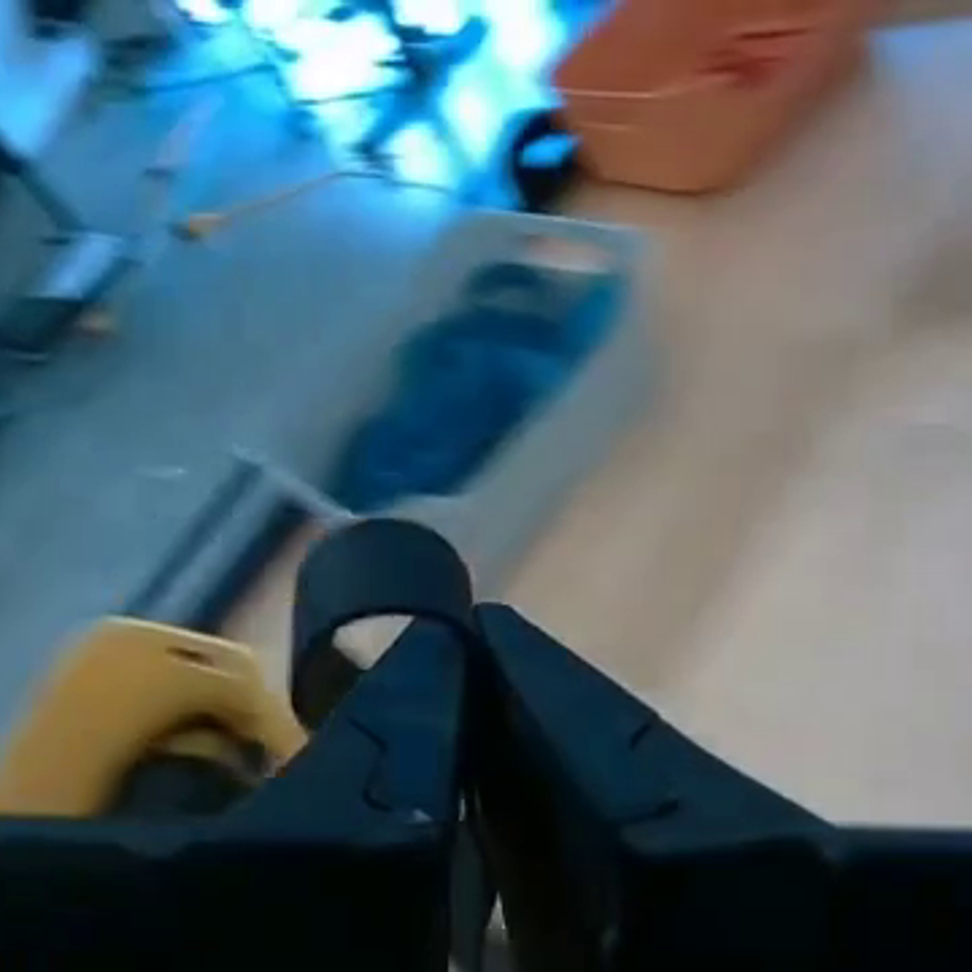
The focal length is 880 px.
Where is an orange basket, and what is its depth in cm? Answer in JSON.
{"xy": [689, 52], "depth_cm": 61.5}
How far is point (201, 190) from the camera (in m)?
3.421
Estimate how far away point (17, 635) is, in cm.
208.3
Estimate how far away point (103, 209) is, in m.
3.740
